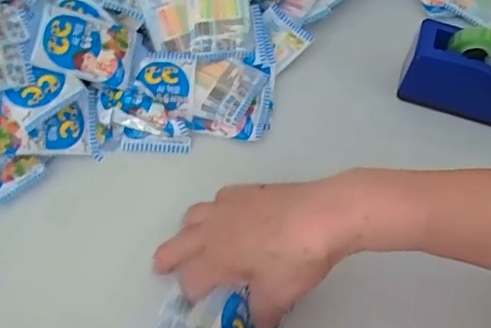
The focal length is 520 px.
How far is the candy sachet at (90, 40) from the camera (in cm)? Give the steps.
Edge pixels: (33, 33), (132, 62)
True size ~ 9.9 cm
Size in the image = sqrt((132 - 33)**2 + (62 - 33)**2) = 103 px
Depth = focal length * true size / size in the image = 520 * 9.9 / 103 = 50.0 cm
